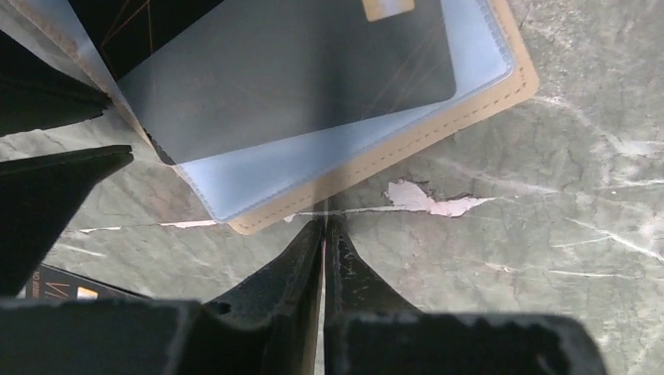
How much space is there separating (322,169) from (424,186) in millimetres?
33

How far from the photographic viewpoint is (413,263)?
159 mm

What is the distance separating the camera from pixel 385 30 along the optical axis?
10.8 centimetres

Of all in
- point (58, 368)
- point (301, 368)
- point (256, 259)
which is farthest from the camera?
point (256, 259)

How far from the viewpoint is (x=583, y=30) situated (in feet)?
0.341

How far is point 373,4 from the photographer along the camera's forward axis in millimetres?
105

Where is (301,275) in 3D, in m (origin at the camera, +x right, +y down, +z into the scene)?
(-0.007, 0.019, 0.094)

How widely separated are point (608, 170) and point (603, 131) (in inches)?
0.57

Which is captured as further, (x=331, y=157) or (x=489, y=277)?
(x=489, y=277)

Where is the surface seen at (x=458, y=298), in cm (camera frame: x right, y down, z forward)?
(5.0, 4.4, 16.9)

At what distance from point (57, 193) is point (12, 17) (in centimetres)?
6.2

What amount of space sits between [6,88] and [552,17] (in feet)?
0.399

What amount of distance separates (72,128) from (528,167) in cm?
14.4

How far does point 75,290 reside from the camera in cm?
18.7

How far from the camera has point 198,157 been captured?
135mm

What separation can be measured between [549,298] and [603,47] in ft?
0.324

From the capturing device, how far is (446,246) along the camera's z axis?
6.00 inches

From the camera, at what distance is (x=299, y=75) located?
117mm

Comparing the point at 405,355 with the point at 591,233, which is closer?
the point at 405,355

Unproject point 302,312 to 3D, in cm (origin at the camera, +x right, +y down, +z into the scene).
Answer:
(-0.6, 2.6, 9.0)

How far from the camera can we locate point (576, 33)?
0.104m

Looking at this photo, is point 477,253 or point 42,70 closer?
point 42,70

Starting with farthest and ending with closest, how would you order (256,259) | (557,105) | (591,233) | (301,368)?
(256,259), (591,233), (557,105), (301,368)
